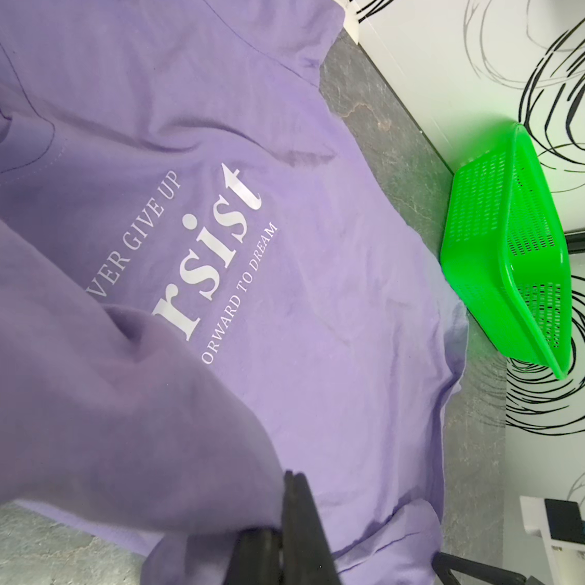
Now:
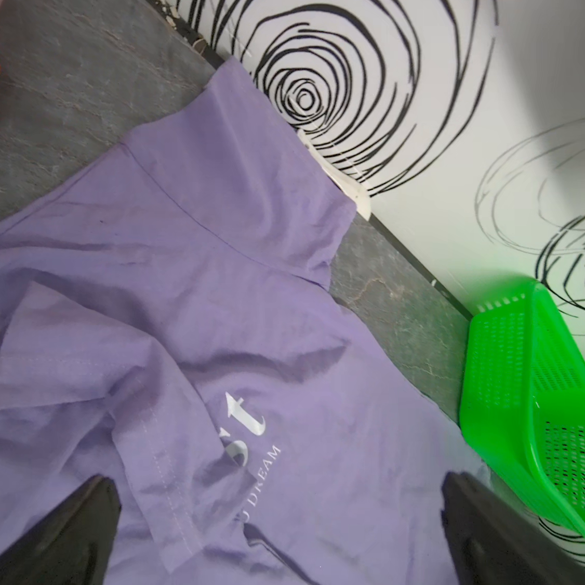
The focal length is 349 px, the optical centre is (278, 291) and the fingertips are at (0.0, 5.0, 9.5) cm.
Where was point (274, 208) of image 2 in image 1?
out of view
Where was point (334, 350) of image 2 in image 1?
[324, 156]
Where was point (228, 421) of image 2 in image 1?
[226, 191]
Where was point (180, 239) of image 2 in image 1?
out of view
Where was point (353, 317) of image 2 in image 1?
[341, 125]
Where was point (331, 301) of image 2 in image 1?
[320, 100]
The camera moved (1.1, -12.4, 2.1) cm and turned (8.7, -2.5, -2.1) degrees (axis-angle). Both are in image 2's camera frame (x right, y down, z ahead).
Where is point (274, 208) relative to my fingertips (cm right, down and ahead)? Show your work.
In image 1: out of view, so can't triangulate
Depth by eye ≈ 31.9 cm
Right of the camera ≈ -0.3 cm
Down from the camera ≈ -7.1 cm
Offset = (right, down, depth) - fingertips = (-0.3, -7.1, 31.9) - (0.0, 5.0, 9.5) = (-0.3, -12.1, 22.4) cm
Is that point where the fingertips would close? no
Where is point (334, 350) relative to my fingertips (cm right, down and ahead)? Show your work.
In image 1: (324, 156)
Lens distortion: small, but non-square pixels can throw off triangulation
Depth by eye ≈ 34.5 cm
Right of the camera ≈ 5.6 cm
Down from the camera ≈ 5.4 cm
Offset = (right, down, depth) - fingertips = (5.6, 5.4, 34.5) - (0.0, 5.0, 9.5) = (5.6, 0.4, 25.0) cm
Is that point where the fingertips would close? no
